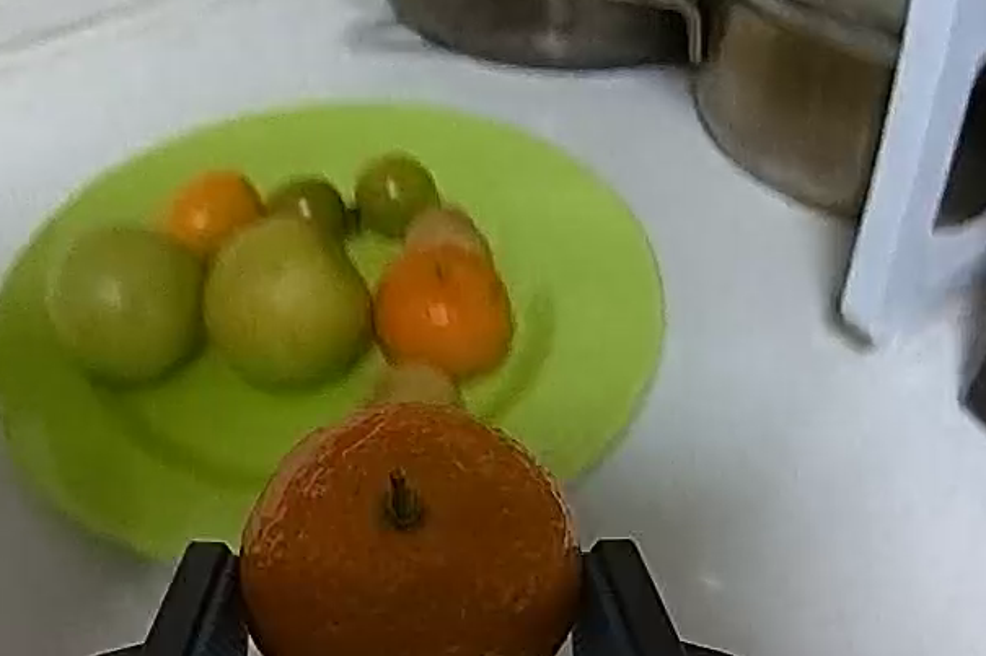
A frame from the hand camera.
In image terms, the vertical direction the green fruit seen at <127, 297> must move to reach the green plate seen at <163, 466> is down.
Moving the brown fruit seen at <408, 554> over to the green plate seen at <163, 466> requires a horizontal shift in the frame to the left.
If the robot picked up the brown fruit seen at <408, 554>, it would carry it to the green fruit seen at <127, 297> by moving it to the left in the frame.
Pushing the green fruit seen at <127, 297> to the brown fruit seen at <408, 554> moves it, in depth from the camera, closer
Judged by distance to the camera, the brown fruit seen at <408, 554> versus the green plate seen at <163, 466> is closer.
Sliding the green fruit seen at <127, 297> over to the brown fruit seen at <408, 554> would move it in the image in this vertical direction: down.
